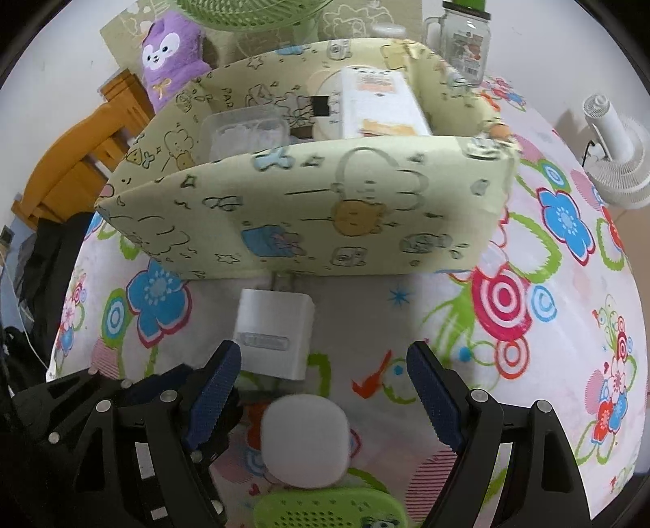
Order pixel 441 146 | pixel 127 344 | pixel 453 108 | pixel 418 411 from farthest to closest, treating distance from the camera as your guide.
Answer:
1. pixel 127 344
2. pixel 418 411
3. pixel 453 108
4. pixel 441 146

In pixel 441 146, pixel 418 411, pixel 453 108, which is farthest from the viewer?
pixel 418 411

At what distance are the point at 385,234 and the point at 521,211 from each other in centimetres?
15.5

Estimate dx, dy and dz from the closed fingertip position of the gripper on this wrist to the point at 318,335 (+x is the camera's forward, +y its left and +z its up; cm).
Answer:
(1.5, 0.4, 0.3)

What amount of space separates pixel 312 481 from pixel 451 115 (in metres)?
0.203

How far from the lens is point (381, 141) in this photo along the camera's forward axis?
63mm

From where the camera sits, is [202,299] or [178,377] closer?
[178,377]

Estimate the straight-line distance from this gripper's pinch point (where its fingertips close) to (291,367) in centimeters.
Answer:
2.2

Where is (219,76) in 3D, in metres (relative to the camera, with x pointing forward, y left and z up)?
(0.143, 0.085, 0.166)

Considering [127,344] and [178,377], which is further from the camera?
[127,344]

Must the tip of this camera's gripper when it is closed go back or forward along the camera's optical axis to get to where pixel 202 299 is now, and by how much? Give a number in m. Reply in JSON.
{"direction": "forward", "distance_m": 0.036}

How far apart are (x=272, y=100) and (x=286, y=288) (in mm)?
156

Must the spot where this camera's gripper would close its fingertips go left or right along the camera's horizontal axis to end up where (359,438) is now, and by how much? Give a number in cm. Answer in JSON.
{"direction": "right", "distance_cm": 1.9}

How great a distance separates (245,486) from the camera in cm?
11.0

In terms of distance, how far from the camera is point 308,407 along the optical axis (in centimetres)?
11.4

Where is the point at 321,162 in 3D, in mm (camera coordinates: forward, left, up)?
(68, 1, 34)

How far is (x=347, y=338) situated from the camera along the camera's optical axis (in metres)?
0.141

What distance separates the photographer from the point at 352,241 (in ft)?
0.350

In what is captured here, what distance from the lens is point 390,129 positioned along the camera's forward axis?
0.097 meters

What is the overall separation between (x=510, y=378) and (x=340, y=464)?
0.113 metres

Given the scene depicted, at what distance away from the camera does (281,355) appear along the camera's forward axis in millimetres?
119

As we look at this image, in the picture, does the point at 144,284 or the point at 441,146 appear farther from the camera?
the point at 144,284

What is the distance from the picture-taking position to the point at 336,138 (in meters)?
0.177

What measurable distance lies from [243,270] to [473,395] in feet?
0.429

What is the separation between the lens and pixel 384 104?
0.350 ft

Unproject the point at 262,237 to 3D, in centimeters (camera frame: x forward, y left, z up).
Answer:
(10.6, 2.6, 1.8)

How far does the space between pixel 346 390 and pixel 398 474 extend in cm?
6.2
